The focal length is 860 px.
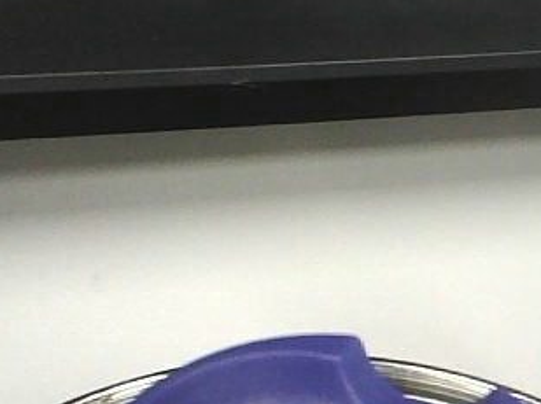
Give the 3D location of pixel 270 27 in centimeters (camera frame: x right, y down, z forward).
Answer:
(0.0, -6.5, 32.4)

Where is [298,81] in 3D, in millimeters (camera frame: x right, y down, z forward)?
(10, -44, 313)

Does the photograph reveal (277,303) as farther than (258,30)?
Yes

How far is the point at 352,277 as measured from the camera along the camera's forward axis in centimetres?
40.8

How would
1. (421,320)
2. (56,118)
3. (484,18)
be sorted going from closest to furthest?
(56,118), (484,18), (421,320)

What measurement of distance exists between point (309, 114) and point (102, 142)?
100mm

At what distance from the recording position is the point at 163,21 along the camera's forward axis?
1.045 ft

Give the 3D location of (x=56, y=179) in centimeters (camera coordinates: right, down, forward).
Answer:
(-9.0, -0.9, 37.4)

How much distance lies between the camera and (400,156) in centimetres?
40.0

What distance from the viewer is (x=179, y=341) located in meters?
0.399

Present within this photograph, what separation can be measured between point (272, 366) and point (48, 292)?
0.285 meters

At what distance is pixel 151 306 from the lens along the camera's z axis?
15.49 inches

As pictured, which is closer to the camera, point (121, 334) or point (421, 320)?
point (121, 334)

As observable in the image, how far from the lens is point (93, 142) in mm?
374

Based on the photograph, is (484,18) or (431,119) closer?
(484,18)

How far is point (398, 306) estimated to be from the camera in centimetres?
41.6

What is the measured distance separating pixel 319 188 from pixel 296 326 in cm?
6.8

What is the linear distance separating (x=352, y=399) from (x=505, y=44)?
25.3cm

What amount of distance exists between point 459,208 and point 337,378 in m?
0.308

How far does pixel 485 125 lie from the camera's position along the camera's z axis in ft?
1.326

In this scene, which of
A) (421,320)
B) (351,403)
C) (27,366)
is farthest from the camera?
(421,320)

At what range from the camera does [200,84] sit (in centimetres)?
30.6

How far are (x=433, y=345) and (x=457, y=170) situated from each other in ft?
0.292
